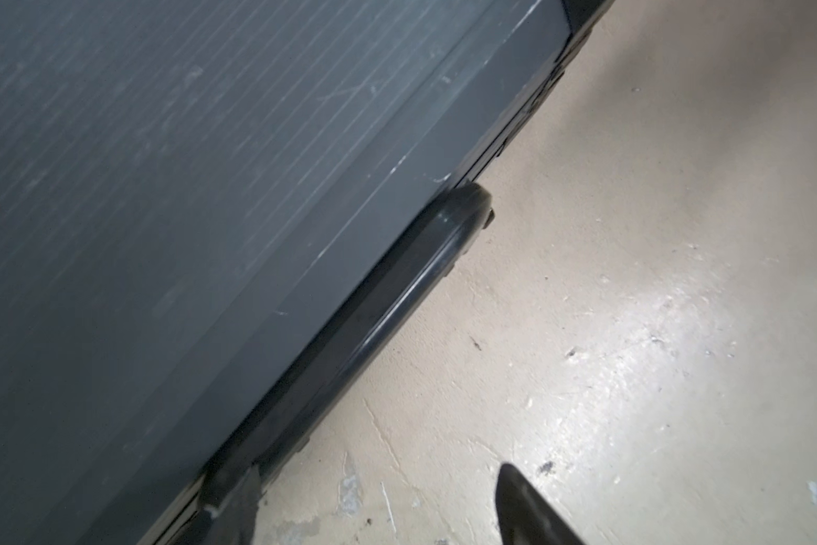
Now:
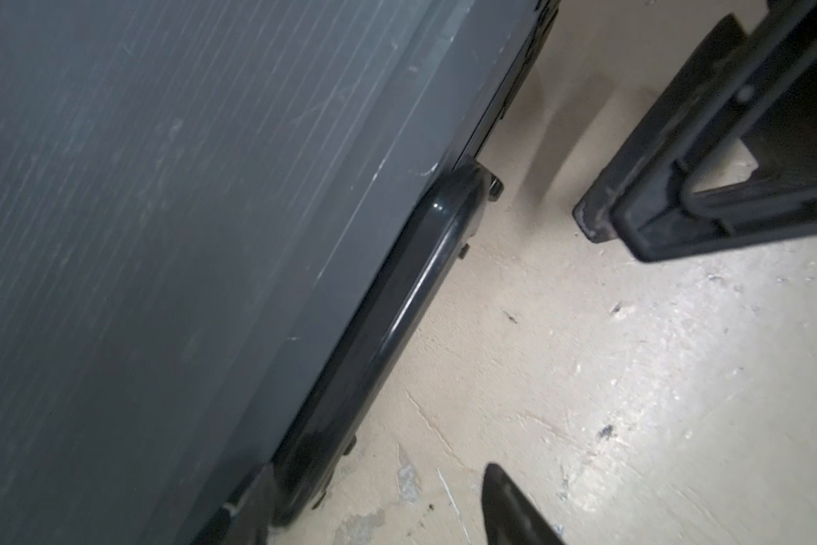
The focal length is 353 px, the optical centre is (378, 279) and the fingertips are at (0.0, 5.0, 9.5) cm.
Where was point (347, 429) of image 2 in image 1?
[316, 418]
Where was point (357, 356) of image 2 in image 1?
[340, 345]
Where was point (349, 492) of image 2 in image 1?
[286, 496]
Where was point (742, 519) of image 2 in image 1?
out of view
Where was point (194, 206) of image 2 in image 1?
[198, 158]
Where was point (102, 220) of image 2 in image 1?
[89, 149]
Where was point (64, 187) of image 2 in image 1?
[50, 104]
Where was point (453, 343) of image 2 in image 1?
[418, 359]
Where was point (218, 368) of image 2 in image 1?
[189, 331]
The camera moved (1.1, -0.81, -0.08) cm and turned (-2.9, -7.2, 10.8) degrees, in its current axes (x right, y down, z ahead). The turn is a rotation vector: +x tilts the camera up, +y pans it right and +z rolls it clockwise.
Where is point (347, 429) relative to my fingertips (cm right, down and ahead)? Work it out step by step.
In image 1: (316, 418)
Lens distortion: small
With the camera's turn undone = (316, 418) rotated by (2.9, 7.2, -10.8) degrees = (386, 401)
Disparity in x = 386 − 347 = 39 px
Pixels from centre = 386 − 378 = 8 px
Depth = (focal length × move right − pixels from centre × move ahead) ÷ disparity = (353 × 1.1 − 8 × (-0.08)) ÷ 39 = (388.3 − (-0.64)) ÷ 39 = 388.94 ÷ 39 = 10.0 cm
Right of the camera ≈ -0.9 cm
Down from the camera ≈ 4.0 cm
Offset = (right, down, depth) − fingertips = (-0.9, 4.0, 10.0) − (0.0, 5.0, 9.5) = (-0.9, -1.0, 0.5) cm
Would closing now pinch that exact spot? maybe
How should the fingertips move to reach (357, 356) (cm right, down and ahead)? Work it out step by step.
In image 1: (340, 345)
Lens distortion: small
With the camera's turn undone = (340, 345) rotated by (2.9, 7.2, -10.8) degrees = (396, 328)
Disparity in x = 396 − 357 = 39 px
Pixels from centre = 396 − 378 = 18 px
Depth = (focal length × move right − pixels from centre × move ahead) ÷ disparity = (353 × 1.1 − 18 × (-0.08)) ÷ 39 = (388.3 − (-1.44)) ÷ 39 = 389.74 ÷ 39 = 10.0 cm
Right of the camera ≈ -0.6 cm
Down from the camera ≈ 2.0 cm
Offset = (right, down, depth) − fingertips = (-0.6, 2.0, 10.0) − (0.0, 5.0, 9.5) = (-0.6, -3.0, 0.5) cm
Would closing now pinch that exact spot? no
